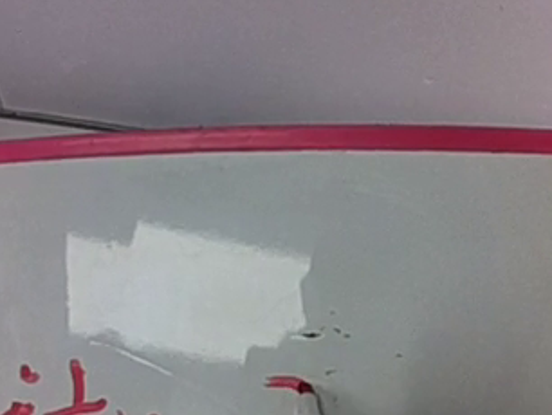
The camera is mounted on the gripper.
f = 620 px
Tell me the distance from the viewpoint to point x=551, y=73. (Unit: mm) approx. 491 millimetres
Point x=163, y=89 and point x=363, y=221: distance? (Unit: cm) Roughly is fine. approx. 62 centimetres
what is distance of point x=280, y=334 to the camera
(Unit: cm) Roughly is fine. approx. 14 centimetres
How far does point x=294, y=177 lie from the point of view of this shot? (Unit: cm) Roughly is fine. approx. 14 centimetres
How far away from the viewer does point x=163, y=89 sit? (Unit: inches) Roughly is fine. approx. 28 inches
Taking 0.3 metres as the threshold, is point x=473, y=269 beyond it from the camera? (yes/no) no
